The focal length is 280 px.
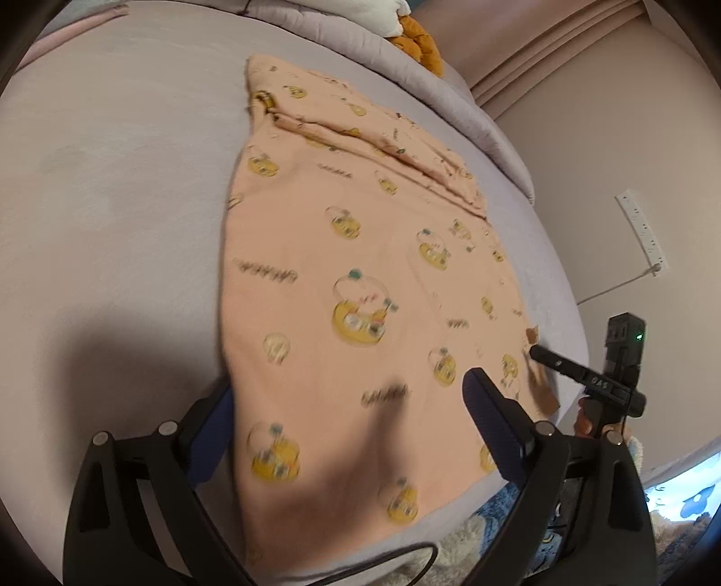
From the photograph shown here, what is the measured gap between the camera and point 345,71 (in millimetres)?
392

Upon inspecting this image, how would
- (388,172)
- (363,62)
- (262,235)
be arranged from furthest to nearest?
(363,62) > (388,172) > (262,235)

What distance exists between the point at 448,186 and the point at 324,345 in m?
0.306

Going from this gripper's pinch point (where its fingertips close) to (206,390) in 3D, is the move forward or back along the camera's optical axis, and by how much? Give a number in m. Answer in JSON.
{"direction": "back", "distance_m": 0.028}

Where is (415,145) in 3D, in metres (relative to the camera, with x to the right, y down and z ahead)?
(0.075, -0.203, 0.319)

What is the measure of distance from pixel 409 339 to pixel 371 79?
55.7cm

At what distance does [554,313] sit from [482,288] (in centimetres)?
34.9

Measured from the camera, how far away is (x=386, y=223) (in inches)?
8.91

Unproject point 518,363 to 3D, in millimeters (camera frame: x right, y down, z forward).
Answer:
(183, 68, 278)

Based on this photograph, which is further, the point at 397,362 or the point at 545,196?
the point at 545,196

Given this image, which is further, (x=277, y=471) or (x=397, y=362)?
(x=397, y=362)

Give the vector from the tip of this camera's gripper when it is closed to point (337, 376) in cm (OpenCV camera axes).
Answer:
(-1.0, 0.2, 1.1)

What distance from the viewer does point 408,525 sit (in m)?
0.125

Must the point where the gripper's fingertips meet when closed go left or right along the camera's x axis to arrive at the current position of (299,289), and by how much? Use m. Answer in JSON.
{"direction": "left", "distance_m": 0.031}

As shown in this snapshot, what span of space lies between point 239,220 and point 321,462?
0.435ft

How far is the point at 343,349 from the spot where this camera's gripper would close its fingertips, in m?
0.023

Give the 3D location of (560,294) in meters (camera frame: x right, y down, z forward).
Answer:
(0.547, -0.026, 0.620)

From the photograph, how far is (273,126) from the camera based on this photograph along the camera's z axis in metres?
0.194

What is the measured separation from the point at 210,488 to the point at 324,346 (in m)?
0.090

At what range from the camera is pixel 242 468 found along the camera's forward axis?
0.317 ft

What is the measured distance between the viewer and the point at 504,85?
3.910 feet

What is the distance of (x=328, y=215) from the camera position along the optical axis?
18.7 centimetres

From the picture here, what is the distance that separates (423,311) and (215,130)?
20.6 centimetres

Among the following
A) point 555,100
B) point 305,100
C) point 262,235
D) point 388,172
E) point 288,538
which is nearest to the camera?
point 288,538

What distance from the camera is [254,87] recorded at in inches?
7.79

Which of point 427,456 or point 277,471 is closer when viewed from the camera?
point 277,471

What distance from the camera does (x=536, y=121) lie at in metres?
1.198
